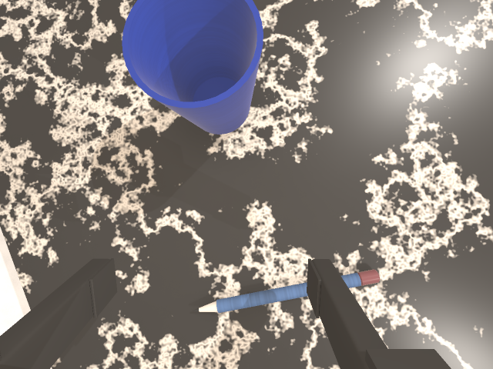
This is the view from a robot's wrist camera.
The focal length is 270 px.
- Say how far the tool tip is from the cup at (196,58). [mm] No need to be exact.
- 144 mm
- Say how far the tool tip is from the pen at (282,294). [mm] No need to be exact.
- 66 mm
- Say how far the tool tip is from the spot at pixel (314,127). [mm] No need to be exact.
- 133 mm
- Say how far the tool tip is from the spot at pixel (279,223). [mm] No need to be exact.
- 73 mm
